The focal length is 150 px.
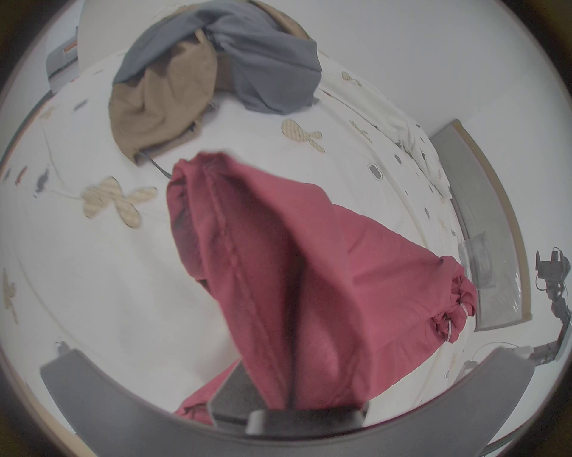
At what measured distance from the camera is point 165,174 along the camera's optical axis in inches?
4.74

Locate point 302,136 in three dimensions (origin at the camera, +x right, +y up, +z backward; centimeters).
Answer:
(2.7, 15.1, -22.6)

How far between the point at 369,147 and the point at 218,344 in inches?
16.57

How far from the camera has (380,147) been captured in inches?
14.76

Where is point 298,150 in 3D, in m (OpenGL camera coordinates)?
(0.018, 0.116, -0.208)

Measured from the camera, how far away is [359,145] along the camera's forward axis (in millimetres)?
302

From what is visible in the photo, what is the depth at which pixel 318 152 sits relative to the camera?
22.7cm

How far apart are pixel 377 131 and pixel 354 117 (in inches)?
4.58

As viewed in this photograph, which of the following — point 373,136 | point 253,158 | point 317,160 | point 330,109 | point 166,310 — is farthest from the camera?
point 373,136

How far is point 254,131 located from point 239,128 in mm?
20

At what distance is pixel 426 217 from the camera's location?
0.351 meters

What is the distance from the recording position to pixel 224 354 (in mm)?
92

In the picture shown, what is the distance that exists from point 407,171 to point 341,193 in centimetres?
41.2

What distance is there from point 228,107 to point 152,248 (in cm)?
21.7

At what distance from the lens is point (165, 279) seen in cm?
9.6

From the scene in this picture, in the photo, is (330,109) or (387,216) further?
(330,109)

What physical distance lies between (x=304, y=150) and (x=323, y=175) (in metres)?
0.049

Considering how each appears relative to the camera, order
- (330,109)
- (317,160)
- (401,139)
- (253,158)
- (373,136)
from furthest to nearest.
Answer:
(401,139) > (373,136) > (330,109) > (317,160) > (253,158)

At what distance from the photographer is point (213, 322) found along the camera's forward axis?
99 millimetres

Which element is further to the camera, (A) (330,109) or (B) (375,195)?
(A) (330,109)

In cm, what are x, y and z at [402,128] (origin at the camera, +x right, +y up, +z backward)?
(44.7, 39.3, -44.0)

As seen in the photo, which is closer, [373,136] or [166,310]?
[166,310]

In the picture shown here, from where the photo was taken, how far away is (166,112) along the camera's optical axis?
0.410 ft
